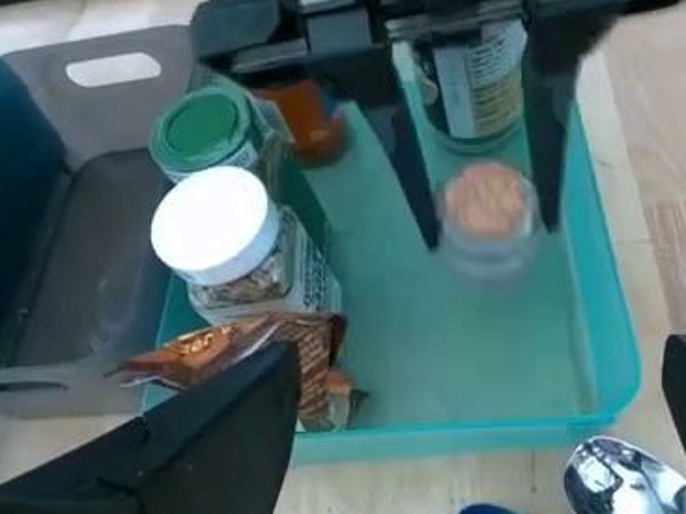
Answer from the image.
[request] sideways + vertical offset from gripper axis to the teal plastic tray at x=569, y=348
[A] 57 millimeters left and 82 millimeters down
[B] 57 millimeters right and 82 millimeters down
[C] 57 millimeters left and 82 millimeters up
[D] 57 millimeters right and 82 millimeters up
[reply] [B]
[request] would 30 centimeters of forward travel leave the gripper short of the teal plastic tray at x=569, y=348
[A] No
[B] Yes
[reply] [A]
